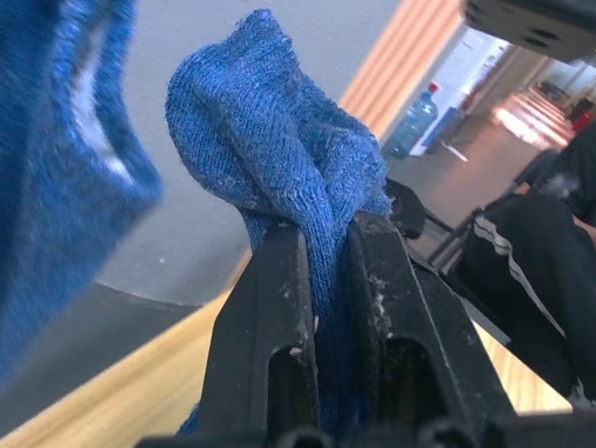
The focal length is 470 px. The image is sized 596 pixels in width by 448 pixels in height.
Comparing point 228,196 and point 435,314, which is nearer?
point 435,314

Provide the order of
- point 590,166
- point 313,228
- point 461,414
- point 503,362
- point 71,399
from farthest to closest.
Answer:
point 590,166
point 503,362
point 71,399
point 313,228
point 461,414

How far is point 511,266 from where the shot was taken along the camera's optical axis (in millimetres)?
1020

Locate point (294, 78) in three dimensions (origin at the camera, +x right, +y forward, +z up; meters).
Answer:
(-0.001, 0.111, 0.036)

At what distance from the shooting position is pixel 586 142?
102.4 cm

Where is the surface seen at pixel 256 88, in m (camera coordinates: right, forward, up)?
(-0.009, 0.104, 0.031)

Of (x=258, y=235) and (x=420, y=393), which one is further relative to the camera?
(x=258, y=235)

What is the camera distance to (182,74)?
4.10 inches

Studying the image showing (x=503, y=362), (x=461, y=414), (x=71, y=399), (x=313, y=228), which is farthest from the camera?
(x=503, y=362)

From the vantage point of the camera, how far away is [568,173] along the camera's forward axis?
103.8cm

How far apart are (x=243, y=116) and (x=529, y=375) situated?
447mm

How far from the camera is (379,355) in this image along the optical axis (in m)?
0.064

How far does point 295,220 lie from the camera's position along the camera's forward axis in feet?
0.301

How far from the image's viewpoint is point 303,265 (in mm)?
79

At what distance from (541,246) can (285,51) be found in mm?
1000

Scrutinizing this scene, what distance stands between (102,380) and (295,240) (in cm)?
19.2

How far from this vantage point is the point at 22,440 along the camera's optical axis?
201 mm

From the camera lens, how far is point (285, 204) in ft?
0.301

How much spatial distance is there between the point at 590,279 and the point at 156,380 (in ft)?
3.038

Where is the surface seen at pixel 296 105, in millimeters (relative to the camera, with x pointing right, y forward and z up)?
(0, 110, 29)

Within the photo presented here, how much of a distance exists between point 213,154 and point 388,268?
48 mm

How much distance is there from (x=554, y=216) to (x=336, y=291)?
104.5cm

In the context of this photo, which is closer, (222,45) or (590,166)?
(222,45)
